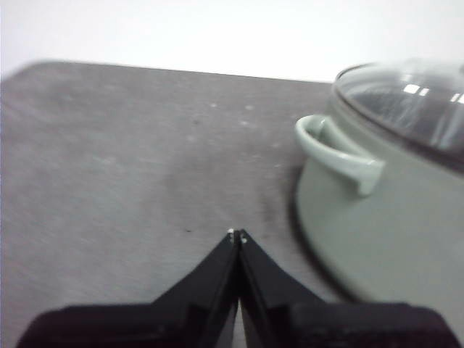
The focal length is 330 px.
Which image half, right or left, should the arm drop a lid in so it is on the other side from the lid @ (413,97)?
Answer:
Left.
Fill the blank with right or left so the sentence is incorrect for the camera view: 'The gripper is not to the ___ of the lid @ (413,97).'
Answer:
Left.
